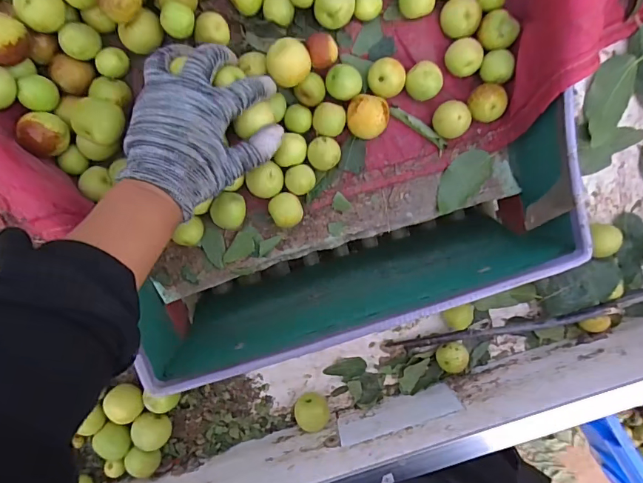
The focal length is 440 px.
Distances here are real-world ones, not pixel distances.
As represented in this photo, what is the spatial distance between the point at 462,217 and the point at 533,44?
22.8 cm

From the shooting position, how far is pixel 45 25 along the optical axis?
1.136 ft

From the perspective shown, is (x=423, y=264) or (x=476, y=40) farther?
(x=423, y=264)

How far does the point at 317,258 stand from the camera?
54.6 centimetres

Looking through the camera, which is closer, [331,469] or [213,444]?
[331,469]

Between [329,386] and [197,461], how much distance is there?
154 millimetres

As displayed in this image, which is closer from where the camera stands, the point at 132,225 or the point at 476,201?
the point at 132,225

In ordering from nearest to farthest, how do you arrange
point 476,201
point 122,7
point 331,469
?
point 122,7
point 331,469
point 476,201

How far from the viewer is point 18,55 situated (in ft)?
1.14

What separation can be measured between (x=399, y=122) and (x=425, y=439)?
0.29 metres

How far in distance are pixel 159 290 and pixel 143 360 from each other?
0.293ft

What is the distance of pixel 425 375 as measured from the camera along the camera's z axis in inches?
18.23

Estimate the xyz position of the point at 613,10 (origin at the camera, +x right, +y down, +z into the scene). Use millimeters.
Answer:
(281, -222, 428)

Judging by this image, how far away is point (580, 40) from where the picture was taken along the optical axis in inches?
13.41

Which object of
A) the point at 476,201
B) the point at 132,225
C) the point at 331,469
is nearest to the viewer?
the point at 132,225

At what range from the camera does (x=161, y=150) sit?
326mm

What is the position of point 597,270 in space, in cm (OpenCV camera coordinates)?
(28.0, 3.0, 45.0)

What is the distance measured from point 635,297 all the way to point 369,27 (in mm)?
371

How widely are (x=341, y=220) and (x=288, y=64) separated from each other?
0.15 metres

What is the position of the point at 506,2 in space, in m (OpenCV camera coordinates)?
(0.168, -0.216, 0.402)

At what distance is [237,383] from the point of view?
18.13 inches

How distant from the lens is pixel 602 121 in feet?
1.46

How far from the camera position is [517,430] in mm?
377
